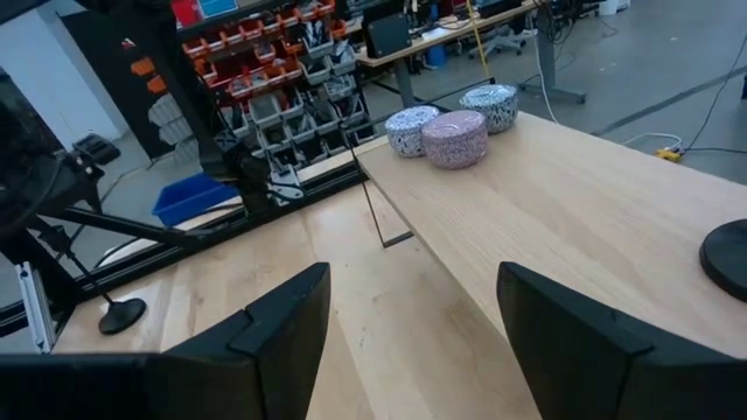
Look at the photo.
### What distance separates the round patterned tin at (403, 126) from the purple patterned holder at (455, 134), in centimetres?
approx 7.5 centimetres

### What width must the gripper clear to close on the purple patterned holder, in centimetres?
About 6.0 centimetres, judging by the image.

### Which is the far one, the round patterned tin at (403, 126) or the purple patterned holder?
The round patterned tin is further away.

